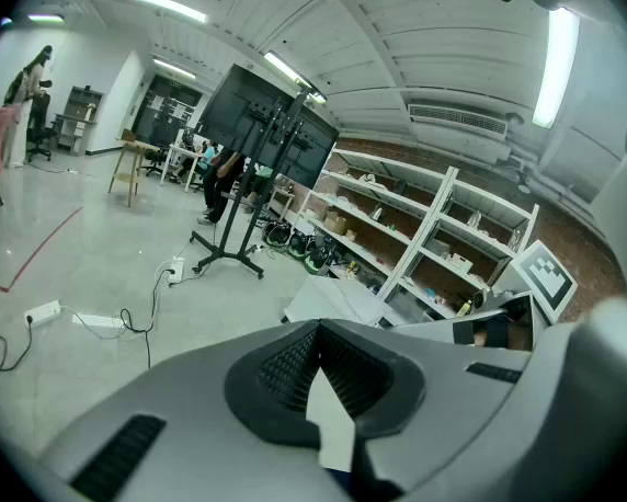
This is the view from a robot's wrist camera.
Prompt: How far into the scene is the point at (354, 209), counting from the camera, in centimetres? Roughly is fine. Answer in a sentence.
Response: The distance between the lens and the point at (354, 209) is 225 centimetres.

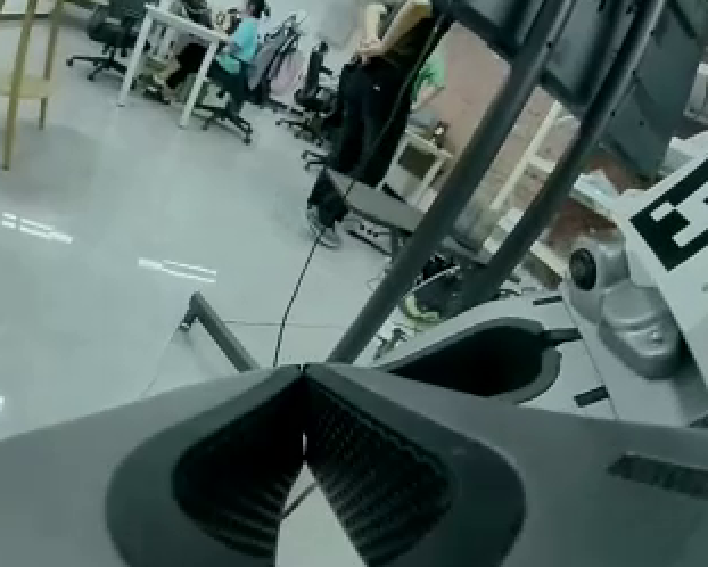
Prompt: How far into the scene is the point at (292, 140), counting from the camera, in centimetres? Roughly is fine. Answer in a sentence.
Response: The distance between the lens and the point at (292, 140) is 386 centimetres.

